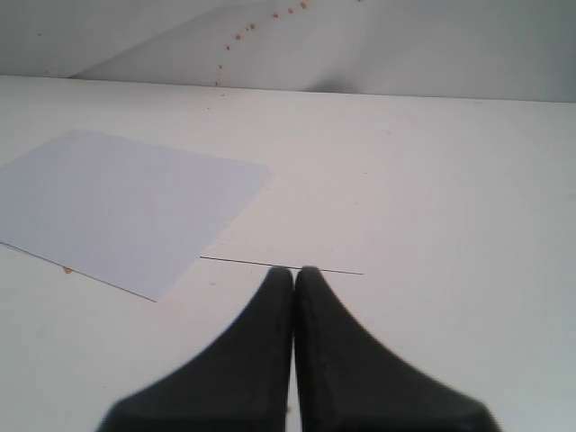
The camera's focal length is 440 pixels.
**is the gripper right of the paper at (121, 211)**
Yep

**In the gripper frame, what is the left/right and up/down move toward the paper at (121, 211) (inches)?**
6.4 to the left, 3.7 down

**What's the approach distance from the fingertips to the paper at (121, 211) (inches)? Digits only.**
12.3

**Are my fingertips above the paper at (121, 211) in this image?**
Nope

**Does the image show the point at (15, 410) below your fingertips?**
Yep

